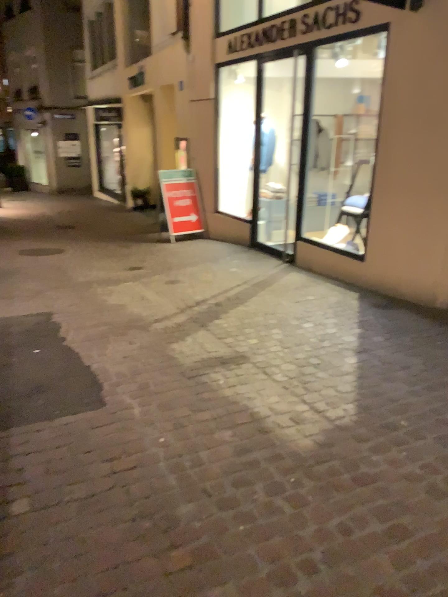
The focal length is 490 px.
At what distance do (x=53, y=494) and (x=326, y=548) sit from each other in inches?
43.6

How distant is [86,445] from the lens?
2.38m

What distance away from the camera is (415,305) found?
175 inches

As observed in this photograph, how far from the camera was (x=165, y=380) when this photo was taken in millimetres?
3088

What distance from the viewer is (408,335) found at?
373 centimetres

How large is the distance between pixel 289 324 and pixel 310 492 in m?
2.12

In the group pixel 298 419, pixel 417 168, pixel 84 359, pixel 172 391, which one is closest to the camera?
pixel 298 419

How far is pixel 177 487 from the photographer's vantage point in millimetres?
2076

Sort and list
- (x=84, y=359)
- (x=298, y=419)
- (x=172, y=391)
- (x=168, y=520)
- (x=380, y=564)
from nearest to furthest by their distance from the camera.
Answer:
(x=380, y=564) → (x=168, y=520) → (x=298, y=419) → (x=172, y=391) → (x=84, y=359)

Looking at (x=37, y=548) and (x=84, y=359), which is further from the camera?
(x=84, y=359)

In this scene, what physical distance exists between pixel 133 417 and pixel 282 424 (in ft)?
2.63

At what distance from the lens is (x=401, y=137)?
4.37m

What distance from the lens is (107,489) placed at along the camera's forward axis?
2.06 metres

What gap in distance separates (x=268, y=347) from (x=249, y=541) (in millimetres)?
1898

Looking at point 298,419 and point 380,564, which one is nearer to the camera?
point 380,564

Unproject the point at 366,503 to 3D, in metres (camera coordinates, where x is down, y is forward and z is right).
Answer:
(0.85, 1.97, 0.58)

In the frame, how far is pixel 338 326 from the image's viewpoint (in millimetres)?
3979

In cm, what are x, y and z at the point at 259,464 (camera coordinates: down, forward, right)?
(79, 224, 16)

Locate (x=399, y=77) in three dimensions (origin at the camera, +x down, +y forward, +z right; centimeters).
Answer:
(-186, 425, 152)

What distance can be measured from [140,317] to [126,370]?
1104 millimetres

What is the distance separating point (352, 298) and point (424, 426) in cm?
228

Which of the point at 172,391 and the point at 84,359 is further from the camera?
the point at 84,359

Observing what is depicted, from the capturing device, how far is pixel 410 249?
14.6ft
